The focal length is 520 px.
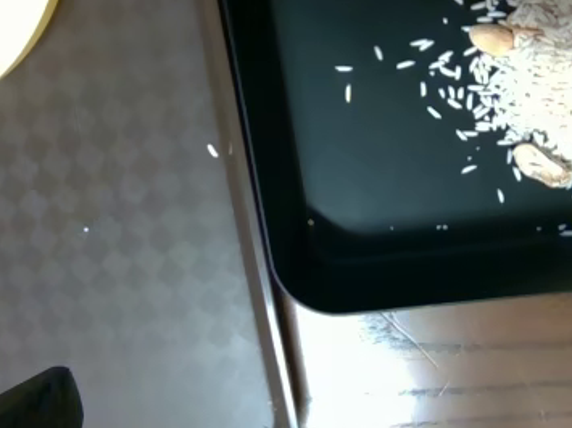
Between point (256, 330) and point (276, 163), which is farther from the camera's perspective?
point (256, 330)

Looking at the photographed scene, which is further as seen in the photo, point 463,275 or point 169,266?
point 169,266

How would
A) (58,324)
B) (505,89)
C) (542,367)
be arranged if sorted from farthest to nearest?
(58,324) → (542,367) → (505,89)

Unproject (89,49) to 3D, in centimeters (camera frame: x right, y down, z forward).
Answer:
(-9.0, -7.6, 24.9)

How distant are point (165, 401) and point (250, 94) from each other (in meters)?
0.168

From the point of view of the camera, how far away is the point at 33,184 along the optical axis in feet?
0.882

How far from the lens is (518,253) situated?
0.223 m

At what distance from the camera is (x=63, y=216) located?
0.885ft

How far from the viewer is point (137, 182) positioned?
0.846ft

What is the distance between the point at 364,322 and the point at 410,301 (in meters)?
0.048

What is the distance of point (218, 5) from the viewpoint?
219 millimetres

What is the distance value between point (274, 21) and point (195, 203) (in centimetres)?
9.1

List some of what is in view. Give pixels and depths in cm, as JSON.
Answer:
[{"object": "black tray", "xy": [348, 189], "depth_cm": 23.8}, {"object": "brown serving tray", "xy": [58, 287], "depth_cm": 27.9}]

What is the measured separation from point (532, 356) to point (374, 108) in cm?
14.0

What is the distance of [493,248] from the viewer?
22.9 cm

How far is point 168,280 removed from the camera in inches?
10.46

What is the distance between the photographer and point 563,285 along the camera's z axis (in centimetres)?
19.8

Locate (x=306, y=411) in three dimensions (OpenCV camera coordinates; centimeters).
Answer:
(1.1, 10.2, 26.9)
